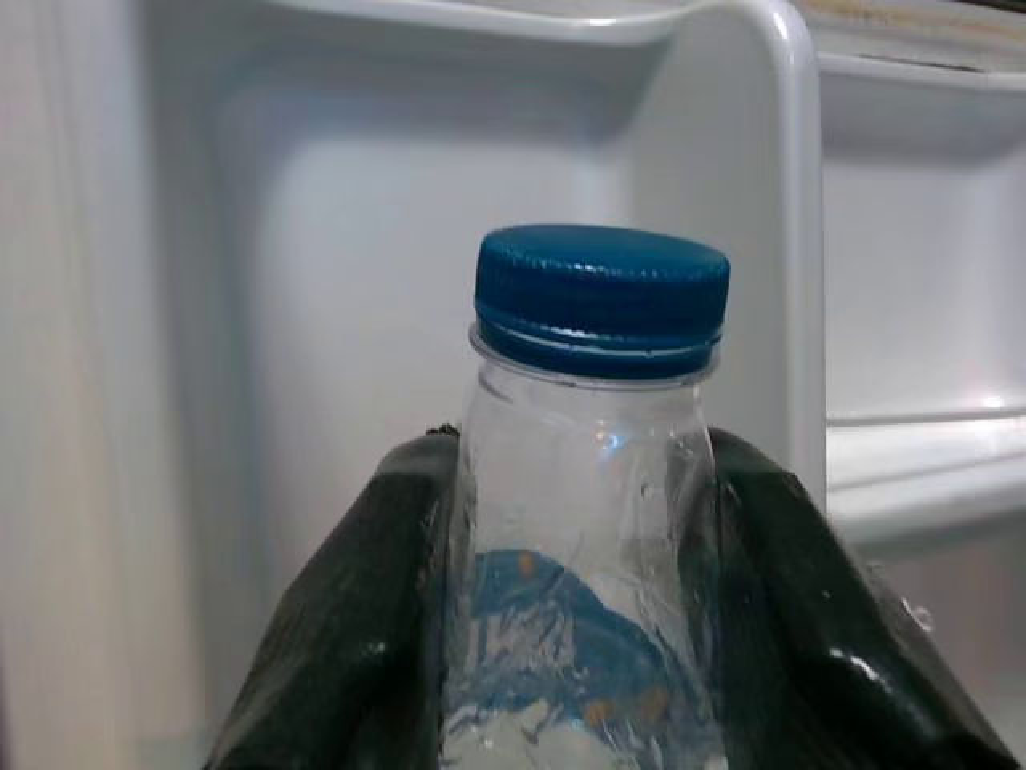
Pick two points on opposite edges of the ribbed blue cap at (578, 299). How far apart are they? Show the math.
Physical size ~ 2.8 cm
Opposite edges: (476, 289), (723, 315)
Apparent size = sqrt((723 - 476)**2 + (315 - 289)**2) = 248 px
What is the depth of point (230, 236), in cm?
14.2
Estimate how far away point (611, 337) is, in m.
0.069
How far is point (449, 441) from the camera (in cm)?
8.2
